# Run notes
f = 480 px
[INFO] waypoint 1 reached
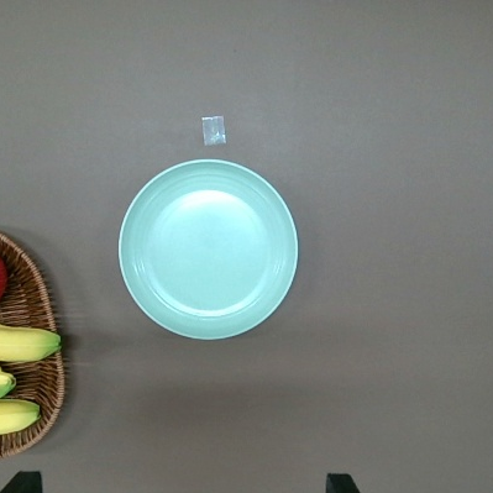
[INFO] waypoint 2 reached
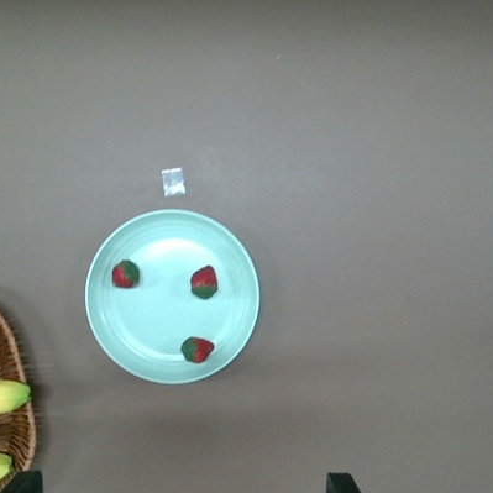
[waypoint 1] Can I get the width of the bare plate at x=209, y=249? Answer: 19.7 centimeters
